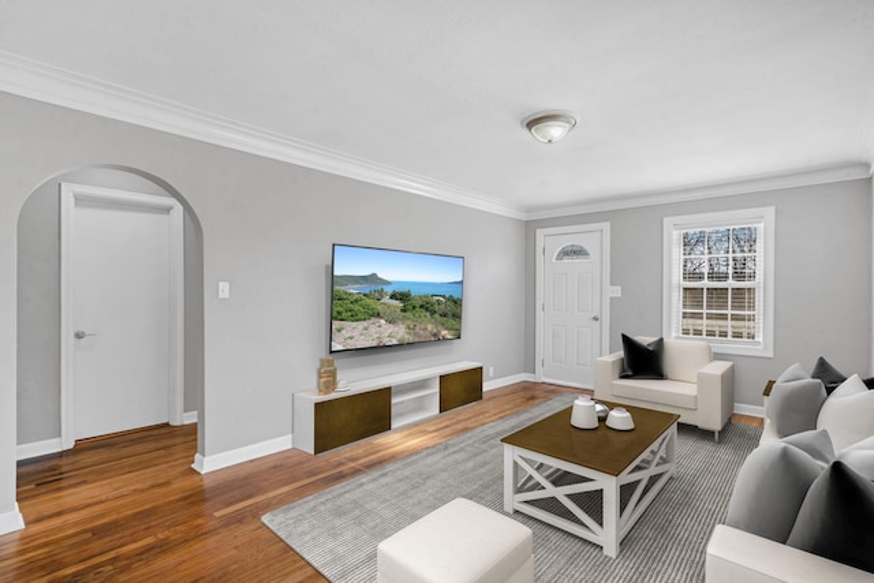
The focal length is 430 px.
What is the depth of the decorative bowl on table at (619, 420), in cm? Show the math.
Edges: (605, 422), (634, 422)
Physical size ≈ 17.6 cm
Size in pixels = 634 - 605 = 29 px
Depth = focal length · physical size / size in pixels = 430 · 17.6 / 29 = 261.0 cm
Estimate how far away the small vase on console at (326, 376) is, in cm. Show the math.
Edges: (327, 356), (327, 394)
Physical size ≈ 31.3 cm
Size in pixels = 394 - 356 = 38 px
Depth = focal length · physical size / size in pixels = 430 · 31.3 / 38 = 354.2 cm
